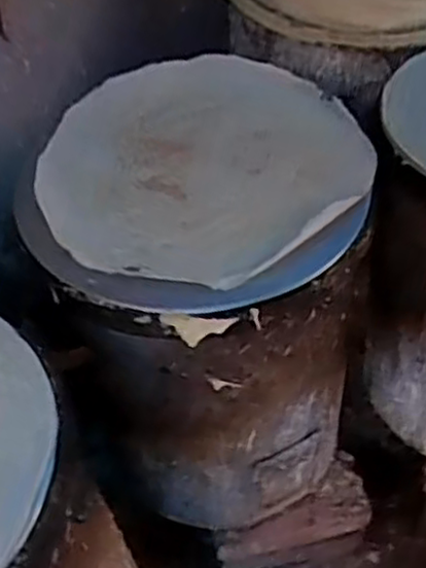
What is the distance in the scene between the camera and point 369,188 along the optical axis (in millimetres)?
821

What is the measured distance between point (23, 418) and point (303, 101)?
20.70 inches

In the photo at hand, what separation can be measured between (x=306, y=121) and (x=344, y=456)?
21.18 inches

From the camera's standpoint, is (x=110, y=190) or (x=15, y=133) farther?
(x=15, y=133)

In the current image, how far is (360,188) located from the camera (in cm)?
82.3

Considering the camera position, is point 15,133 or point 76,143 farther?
point 15,133

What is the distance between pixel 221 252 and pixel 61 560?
13.00 inches

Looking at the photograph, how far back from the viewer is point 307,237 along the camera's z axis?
773mm

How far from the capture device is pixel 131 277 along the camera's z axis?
749 millimetres

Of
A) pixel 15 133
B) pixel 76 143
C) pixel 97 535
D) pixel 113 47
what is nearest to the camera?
pixel 97 535

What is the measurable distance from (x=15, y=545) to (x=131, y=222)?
369 mm

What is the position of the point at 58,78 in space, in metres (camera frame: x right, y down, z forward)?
(-0.265, -0.346, 1.374)

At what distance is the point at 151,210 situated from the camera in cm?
82.1

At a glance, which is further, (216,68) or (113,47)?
(113,47)

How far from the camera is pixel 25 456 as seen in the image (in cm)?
59.0

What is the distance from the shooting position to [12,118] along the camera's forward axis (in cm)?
128.8

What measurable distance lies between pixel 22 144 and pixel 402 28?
0.63 m

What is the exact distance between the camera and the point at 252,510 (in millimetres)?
1054

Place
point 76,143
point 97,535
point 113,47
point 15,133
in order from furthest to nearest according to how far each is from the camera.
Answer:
point 113,47 → point 15,133 → point 76,143 → point 97,535

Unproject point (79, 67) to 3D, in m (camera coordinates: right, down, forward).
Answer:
(-0.234, -0.376, 1.414)

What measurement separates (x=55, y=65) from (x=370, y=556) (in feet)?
3.50

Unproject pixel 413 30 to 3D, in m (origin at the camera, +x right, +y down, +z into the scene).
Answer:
(0.278, -0.345, 1.089)

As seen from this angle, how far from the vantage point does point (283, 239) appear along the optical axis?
77.8 cm
